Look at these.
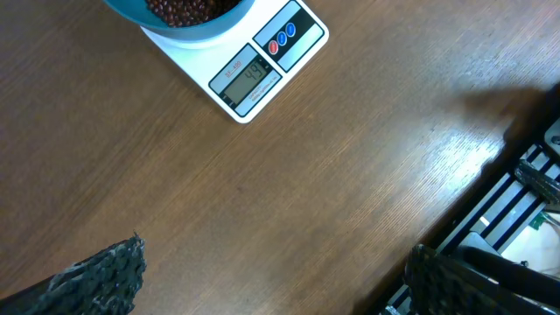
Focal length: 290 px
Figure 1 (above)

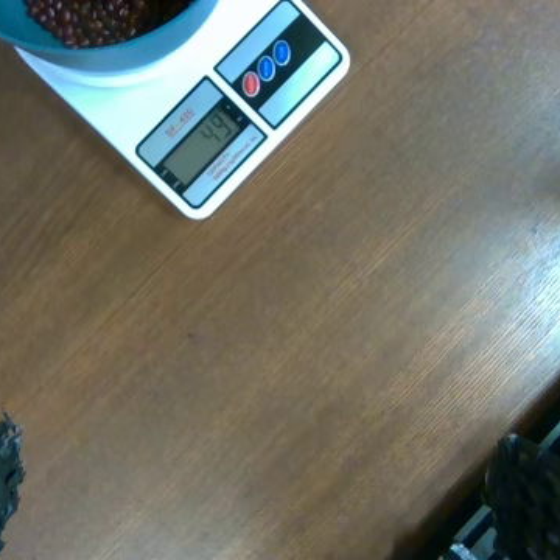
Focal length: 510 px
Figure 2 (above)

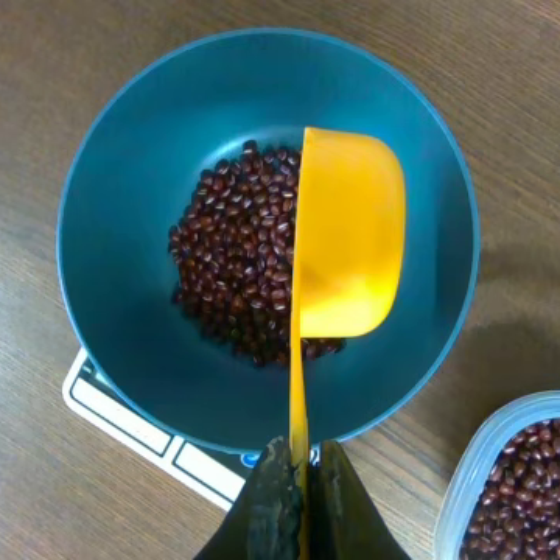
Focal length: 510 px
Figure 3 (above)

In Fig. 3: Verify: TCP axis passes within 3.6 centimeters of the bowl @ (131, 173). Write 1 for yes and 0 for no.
0
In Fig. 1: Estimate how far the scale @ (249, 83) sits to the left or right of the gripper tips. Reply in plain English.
I need to move sideways to line up with the scale @ (249, 83), and the move is 3.5 centimeters left.
